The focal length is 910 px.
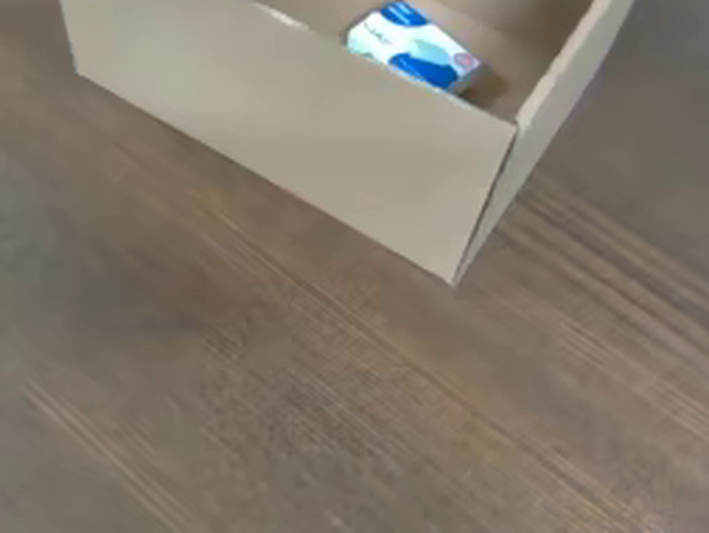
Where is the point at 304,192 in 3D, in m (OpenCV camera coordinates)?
(-0.022, -0.030, 0.373)

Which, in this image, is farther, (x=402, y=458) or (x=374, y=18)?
(x=374, y=18)

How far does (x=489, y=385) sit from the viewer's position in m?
0.349

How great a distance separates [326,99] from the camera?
1.017 ft

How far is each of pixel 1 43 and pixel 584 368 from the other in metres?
0.289

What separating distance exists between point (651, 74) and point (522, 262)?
0.392 feet

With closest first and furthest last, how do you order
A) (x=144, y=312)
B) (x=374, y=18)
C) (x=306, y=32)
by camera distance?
(x=306, y=32), (x=144, y=312), (x=374, y=18)

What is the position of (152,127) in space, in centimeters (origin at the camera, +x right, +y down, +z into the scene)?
(-8.9, -6.1, 38.8)

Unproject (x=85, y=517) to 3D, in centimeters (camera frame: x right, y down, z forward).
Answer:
(-9.3, 8.7, 30.7)

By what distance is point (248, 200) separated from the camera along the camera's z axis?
0.376 m

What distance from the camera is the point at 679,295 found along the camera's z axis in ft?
1.235

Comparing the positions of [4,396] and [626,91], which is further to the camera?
[626,91]

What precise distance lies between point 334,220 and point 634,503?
149mm

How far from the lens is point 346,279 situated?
364 mm

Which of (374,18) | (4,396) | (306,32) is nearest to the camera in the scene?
(306,32)

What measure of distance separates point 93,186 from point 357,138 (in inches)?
4.80

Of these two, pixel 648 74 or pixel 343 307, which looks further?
pixel 648 74

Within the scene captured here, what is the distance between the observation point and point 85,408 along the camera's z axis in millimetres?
325

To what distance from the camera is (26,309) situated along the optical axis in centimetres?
34.0

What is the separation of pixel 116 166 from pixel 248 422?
12.5cm

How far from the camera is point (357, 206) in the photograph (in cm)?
35.8

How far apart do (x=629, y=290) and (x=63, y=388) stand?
0.220m

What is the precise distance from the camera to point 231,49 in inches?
12.46
